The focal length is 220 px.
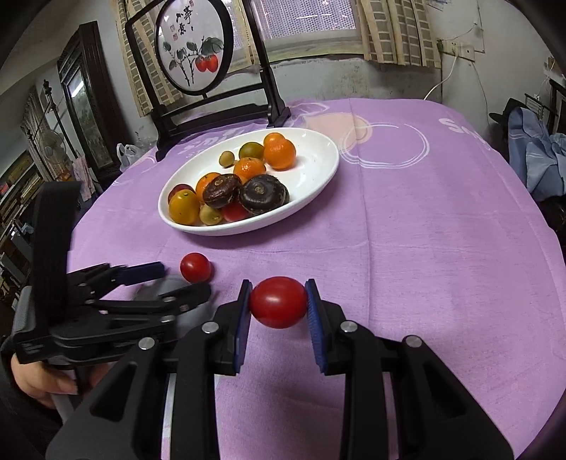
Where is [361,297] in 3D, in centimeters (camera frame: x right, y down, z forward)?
(6.2, 5.1, 15.5)

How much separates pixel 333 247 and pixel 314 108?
400mm

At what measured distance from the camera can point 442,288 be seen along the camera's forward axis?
0.134 metres

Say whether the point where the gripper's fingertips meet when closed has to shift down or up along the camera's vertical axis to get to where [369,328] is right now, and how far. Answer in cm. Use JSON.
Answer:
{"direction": "down", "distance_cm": 3.2}

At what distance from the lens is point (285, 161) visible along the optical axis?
28.4cm

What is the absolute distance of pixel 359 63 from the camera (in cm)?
72.2

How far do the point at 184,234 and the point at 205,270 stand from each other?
0.293 feet

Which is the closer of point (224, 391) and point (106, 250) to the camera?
point (224, 391)

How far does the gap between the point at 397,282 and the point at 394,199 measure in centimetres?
10.3

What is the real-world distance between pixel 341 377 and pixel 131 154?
136.8 cm

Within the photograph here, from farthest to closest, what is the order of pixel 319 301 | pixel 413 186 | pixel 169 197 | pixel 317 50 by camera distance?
pixel 317 50 > pixel 169 197 > pixel 413 186 > pixel 319 301

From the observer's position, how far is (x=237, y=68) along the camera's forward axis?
0.850m

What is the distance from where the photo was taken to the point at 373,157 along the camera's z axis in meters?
0.272

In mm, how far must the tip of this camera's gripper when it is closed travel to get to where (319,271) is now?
61

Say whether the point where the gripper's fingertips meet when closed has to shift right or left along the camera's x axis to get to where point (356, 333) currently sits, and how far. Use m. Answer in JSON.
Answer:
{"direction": "right", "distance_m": 0.027}

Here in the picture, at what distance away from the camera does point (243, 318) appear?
0.294 ft

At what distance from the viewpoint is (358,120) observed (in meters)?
0.352

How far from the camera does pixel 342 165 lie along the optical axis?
0.279 meters

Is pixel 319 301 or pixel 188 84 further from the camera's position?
pixel 188 84

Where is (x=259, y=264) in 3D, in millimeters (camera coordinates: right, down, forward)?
(-20, 31, 202)

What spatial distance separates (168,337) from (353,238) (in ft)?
0.561

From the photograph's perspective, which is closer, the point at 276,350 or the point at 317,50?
the point at 276,350

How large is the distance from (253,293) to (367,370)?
6.9 cm

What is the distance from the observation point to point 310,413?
10.4cm

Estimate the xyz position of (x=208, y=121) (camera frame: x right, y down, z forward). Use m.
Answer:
(-0.185, -0.281, 0.485)

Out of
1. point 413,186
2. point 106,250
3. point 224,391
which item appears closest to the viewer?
point 224,391

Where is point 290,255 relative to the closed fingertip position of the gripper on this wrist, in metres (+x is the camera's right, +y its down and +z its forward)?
(0.009, -0.014, 0.072)
